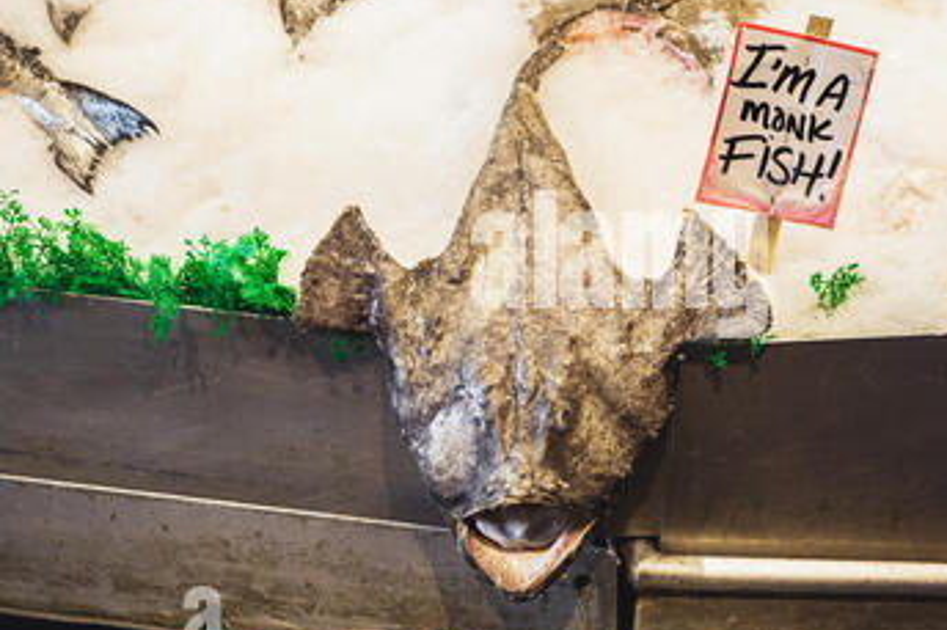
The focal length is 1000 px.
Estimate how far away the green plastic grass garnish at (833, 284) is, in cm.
237.5
